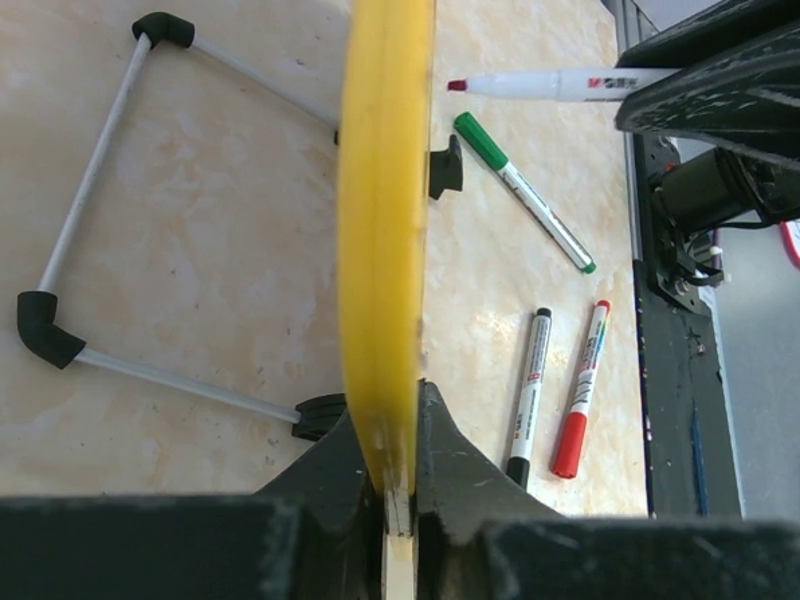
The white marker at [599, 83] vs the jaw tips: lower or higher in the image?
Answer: higher
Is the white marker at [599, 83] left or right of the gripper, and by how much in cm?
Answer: right: 6.3 centimetres
